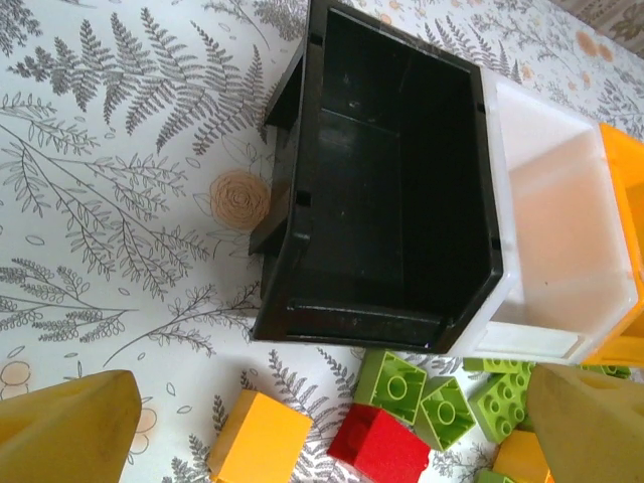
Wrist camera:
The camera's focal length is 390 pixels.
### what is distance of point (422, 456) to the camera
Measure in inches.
about 8.2 in

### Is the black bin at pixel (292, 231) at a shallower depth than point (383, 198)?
yes

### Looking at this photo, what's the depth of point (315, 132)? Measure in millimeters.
about 181 mm

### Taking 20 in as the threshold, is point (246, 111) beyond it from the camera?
no

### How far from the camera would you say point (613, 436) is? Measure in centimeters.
about 6.7 cm

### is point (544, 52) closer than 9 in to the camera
no

